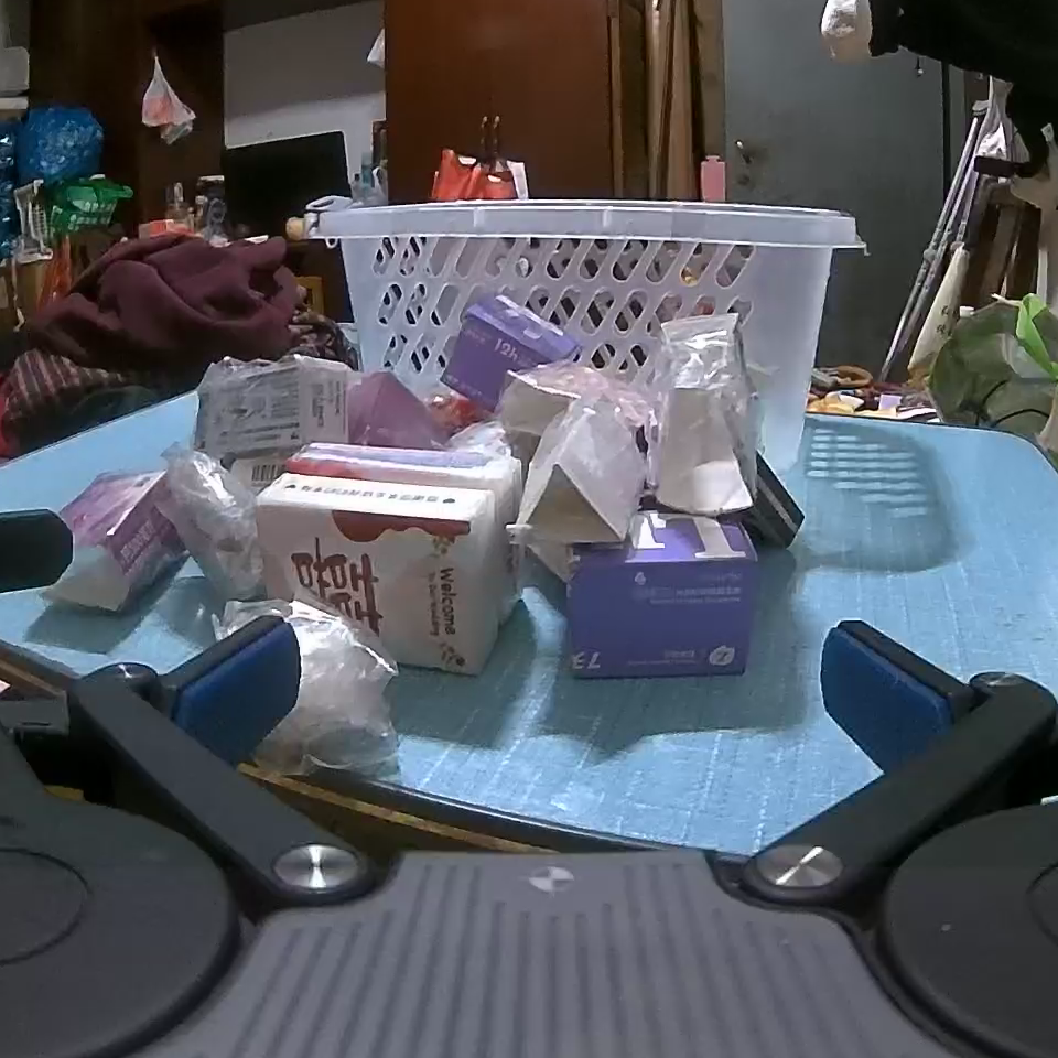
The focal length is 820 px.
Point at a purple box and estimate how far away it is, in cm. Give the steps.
Position in the image: (668, 602)
Edges: (567, 595), (756, 591)
Span in pixels = √((756 - 567)² + (595 - 591)²) = 189 px
Physical span ≈ 5.3 cm
Depth = focal length × physical span / span in pixels = 820 × 5.3 / 189 = 23.0 cm
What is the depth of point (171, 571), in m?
0.288
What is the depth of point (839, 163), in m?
2.547
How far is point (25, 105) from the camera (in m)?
2.871
